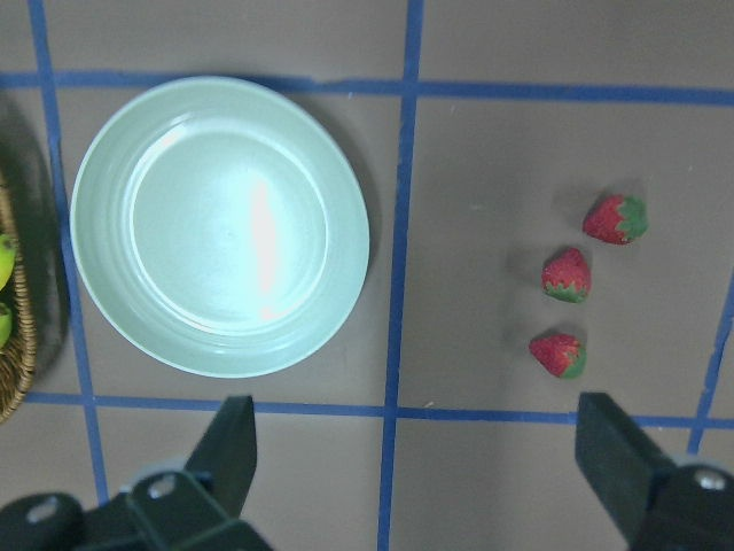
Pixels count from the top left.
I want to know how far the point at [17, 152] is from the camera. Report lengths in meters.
about 0.361 m
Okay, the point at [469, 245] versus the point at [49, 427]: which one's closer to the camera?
the point at [469, 245]
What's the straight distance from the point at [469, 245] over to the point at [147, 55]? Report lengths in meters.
about 0.244 m
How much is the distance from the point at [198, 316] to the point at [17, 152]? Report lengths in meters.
about 0.163 m
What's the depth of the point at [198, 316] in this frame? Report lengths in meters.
about 0.386 m
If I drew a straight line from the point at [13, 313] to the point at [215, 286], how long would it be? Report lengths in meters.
about 0.136 m
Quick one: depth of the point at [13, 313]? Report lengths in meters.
about 0.365 m
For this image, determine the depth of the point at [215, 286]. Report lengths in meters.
about 0.380 m
